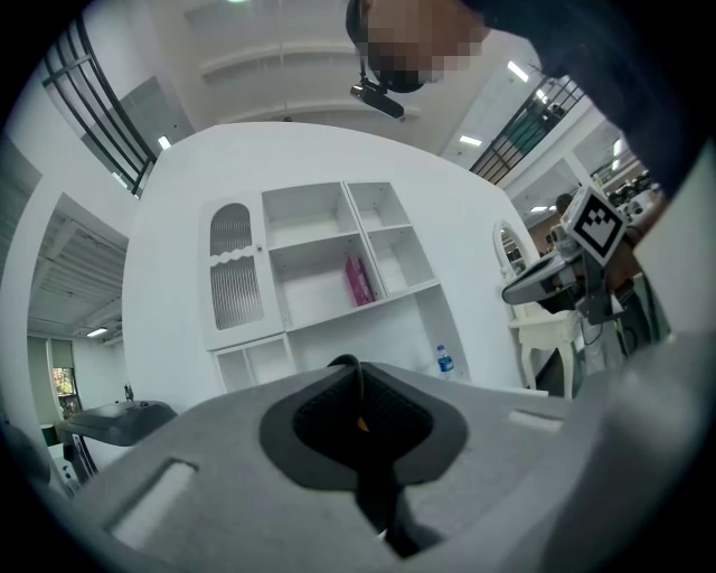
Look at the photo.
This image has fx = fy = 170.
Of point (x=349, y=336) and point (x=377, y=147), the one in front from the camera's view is point (x=349, y=336).
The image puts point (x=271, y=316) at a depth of 53.1 cm.
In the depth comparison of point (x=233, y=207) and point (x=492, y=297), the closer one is point (x=233, y=207).
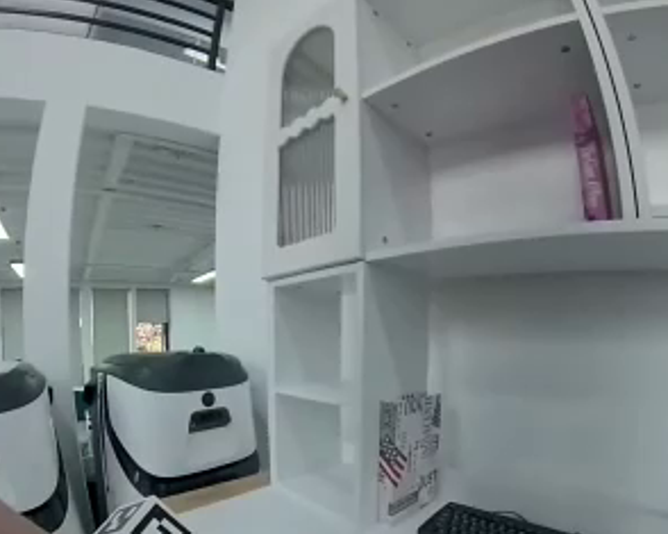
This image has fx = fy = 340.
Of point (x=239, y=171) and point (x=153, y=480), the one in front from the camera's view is point (x=153, y=480).
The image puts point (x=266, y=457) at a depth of 122.6 cm.
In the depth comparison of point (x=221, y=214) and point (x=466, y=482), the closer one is point (x=466, y=482).
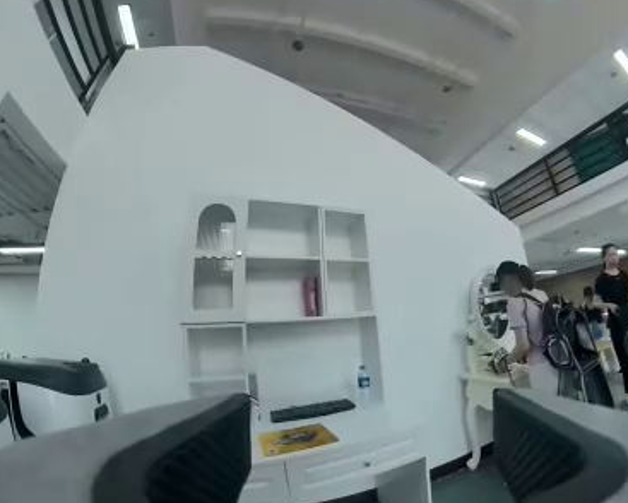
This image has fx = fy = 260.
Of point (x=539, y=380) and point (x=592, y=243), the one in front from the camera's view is point (x=539, y=380).
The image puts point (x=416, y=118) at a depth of 500.6 cm.
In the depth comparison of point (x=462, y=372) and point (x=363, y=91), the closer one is point (x=462, y=372).
